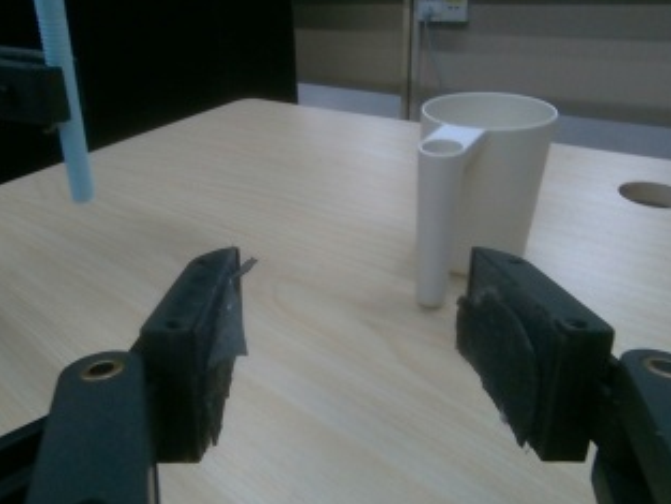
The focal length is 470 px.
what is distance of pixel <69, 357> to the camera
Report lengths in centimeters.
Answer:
~25.3 centimeters
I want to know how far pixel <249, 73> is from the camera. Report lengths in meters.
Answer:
~1.482 meters
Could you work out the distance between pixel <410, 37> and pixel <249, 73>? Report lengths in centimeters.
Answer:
~57.5 centimeters
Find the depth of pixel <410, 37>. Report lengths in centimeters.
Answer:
~161.4 centimeters
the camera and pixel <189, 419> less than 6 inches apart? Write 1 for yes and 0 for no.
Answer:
1
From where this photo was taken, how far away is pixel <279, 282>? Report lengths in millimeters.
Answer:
~304 millimeters
